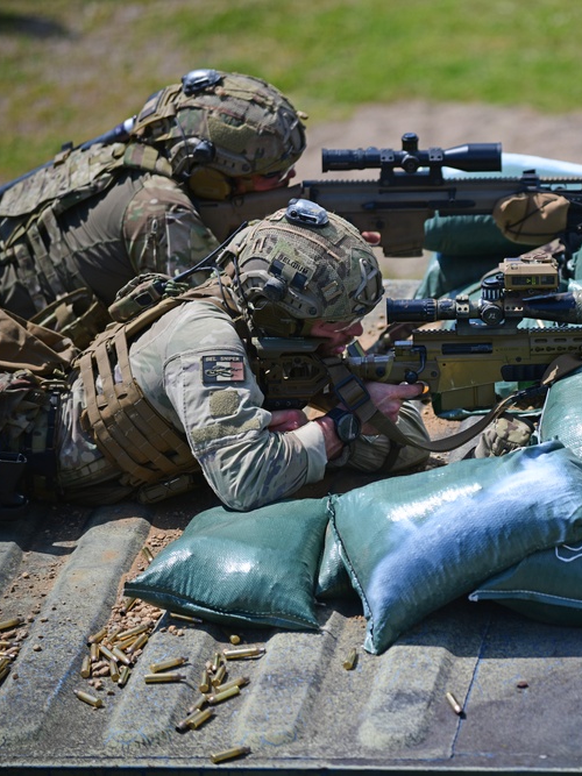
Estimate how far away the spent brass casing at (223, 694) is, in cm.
853.1
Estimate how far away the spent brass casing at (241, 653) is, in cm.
889.8
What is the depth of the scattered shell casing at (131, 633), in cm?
929.7
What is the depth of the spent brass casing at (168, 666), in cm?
881.2
